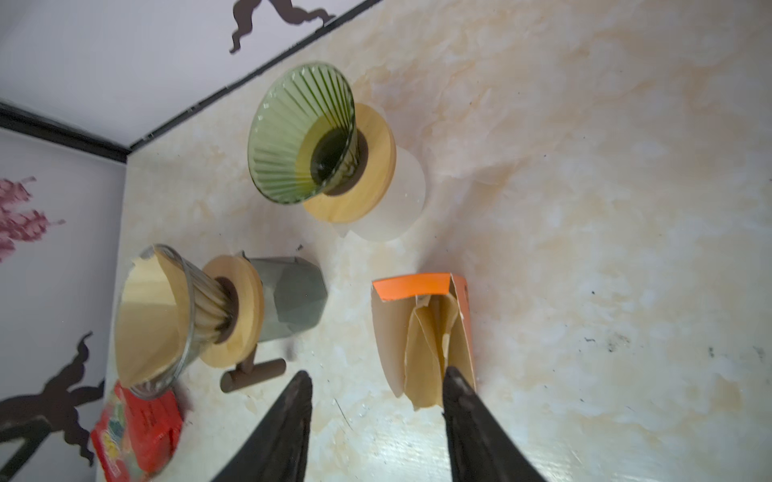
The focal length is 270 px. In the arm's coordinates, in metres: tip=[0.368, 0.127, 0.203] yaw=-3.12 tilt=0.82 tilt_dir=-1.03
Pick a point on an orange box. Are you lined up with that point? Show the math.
Orange box: at (419, 303)
Where the gripper would land if lowered straight down: (441, 340)
Gap right in the image ≈ -0.010 m
Gap up in the image ≈ 0.023 m
Image right, in the arm's axes = (cos(yaw), sin(yaw)) = (cos(-3.12), sin(-3.12)) = (-1.000, -0.022)
Image up, in the arm's axes = (-sin(yaw), cos(yaw)) = (0.022, -1.000)
Move = gap right · image right + gap up · image up = -0.010 · (-1.000, -0.022) + 0.023 · (0.022, -1.000) = (0.011, -0.023) m
New position = tip + move = (0.368, 0.127) + (0.011, -0.023) = (0.379, 0.104) m
Distance to move = √(0.011² + (-0.023)²) = 0.025 m
Lined up (within 0.02 m)? 0.025 ≥ 0.02, so no
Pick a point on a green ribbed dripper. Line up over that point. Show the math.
Green ribbed dripper: at (301, 149)
Where the gripper would land if lowered straight down: (441, 340)
Gap right in the image ≈ -0.109 m
Gap up in the image ≈ 0.145 m
Image right, in the arm's axes = (cos(yaw), sin(yaw)) = (cos(-3.12), sin(-3.12)) = (-1.000, -0.022)
Image up, in the arm's axes = (-sin(yaw), cos(yaw)) = (0.022, -1.000)
Move = gap right · image right + gap up · image up = -0.109 · (-1.000, -0.022) + 0.145 · (0.022, -1.000) = (0.112, -0.143) m
New position = tip + move = (0.368, 0.127) + (0.112, -0.143) = (0.480, -0.016) m
Distance to move = √(0.112² + (-0.143)²) = 0.182 m
Lined up before the move (within 0.02 m)? 0.182 ≥ 0.02, so no
